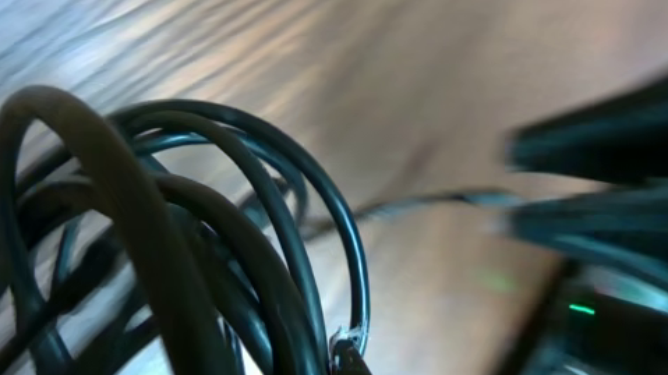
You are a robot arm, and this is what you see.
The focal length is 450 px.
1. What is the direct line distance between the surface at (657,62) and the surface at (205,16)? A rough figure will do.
approx. 22 in
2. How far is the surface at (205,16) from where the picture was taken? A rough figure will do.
approx. 8 in
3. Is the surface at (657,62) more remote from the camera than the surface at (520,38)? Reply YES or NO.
YES
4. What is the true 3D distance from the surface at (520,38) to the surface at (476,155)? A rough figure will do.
approx. 4 in
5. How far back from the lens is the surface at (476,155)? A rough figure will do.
approx. 13 in
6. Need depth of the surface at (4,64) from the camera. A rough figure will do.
approx. 6 in
